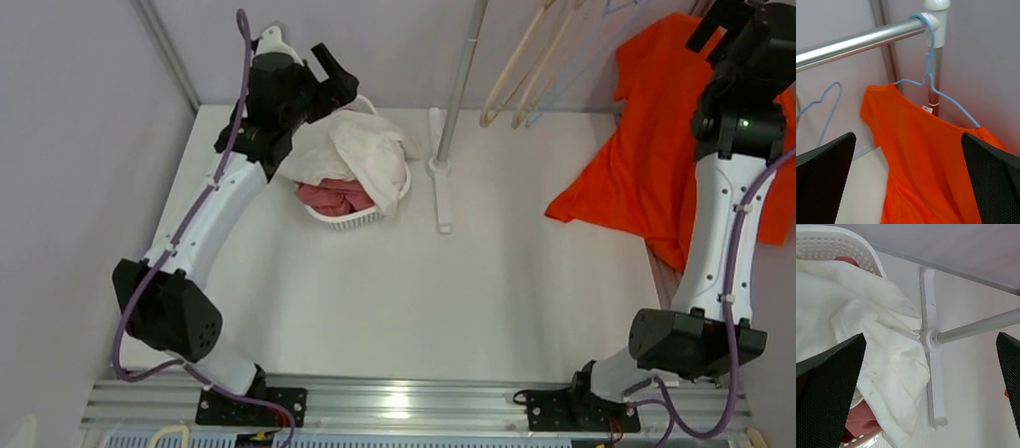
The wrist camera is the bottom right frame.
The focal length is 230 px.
The forward offset of the white cloth at column 815, row 303 from the gripper's fingertips along the gripper's axis is 0.117 metres.
Seen from the wrist camera, the white cloth at column 815, row 303 is offset from the fingertips by 0.154 metres left.
